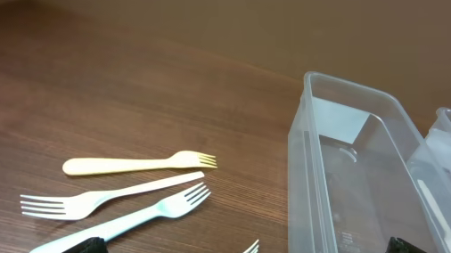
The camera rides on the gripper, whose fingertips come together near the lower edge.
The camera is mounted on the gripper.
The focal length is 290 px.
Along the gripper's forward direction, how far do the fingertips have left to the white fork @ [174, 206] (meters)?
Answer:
0.161
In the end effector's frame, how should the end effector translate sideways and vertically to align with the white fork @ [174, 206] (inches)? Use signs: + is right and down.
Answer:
(-2.8, 4.1)
